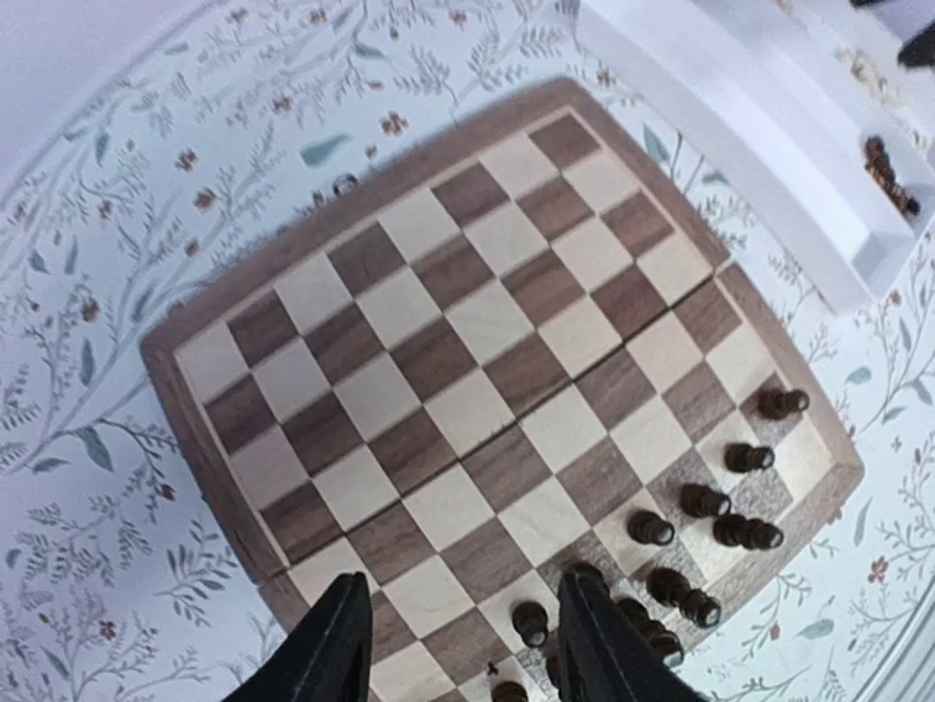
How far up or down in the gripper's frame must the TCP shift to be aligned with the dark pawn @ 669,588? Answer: 89 mm down
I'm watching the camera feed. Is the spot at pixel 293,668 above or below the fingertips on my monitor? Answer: below
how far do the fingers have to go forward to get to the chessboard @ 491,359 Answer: 135 mm
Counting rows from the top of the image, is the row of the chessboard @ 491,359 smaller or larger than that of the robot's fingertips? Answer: smaller
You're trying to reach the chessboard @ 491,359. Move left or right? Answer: right
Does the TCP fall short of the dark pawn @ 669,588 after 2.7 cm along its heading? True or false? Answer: true
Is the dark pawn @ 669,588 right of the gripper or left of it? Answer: right
